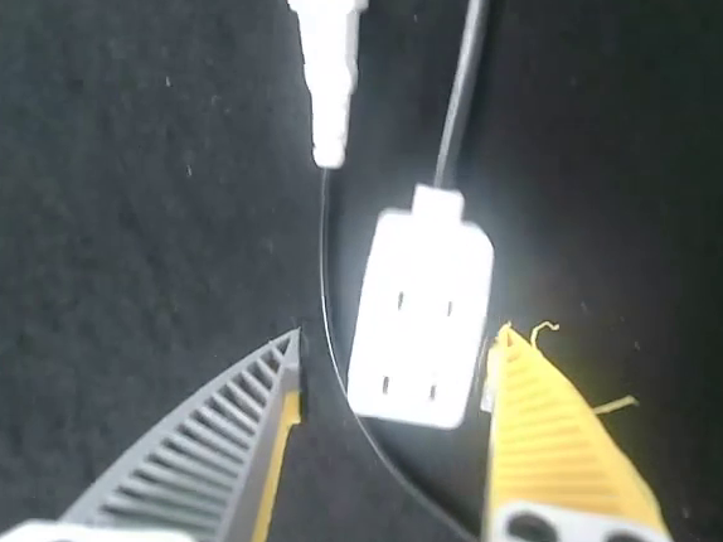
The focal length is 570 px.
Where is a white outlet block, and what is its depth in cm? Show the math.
Location: (422, 320)
Edges: (404, 422), (443, 189)
Apparent size = sqrt((443 - 404)**2 + (422 - 189)**2) = 236 px
Real size ~ 5.6 cm
Depth = focal length * real size / apparent size = 570 * 5.6 / 236 = 13.5 cm
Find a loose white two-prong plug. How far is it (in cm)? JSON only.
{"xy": [328, 63], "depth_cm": 12.1}
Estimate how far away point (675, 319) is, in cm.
14.8
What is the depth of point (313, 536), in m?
0.170
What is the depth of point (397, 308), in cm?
12.9
